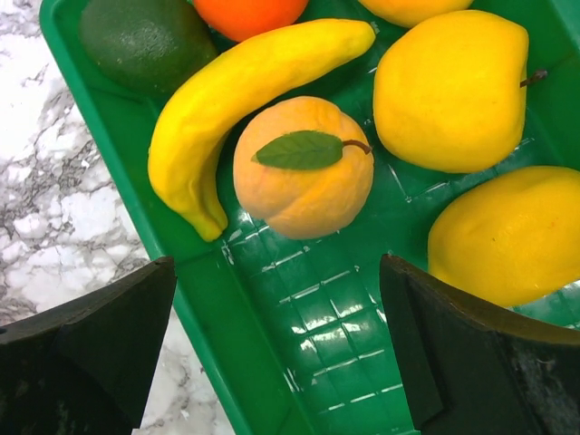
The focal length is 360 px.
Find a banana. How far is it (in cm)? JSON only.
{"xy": [283, 59], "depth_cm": 17.8}
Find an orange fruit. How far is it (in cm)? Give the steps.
Pixel: (240, 20)
Endpoints: (205, 20), (295, 20)
Size in pixels = 295 − 205 = 90 px
True size ≈ 5.2 cm
Distance = focal length × true size ÷ size in pixels = 360 × 5.2 ÷ 90 = 20.8 cm
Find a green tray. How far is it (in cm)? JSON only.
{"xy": [283, 317], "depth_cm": 25.6}
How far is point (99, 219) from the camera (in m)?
0.29
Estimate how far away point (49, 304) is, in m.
0.32
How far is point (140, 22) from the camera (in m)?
0.20
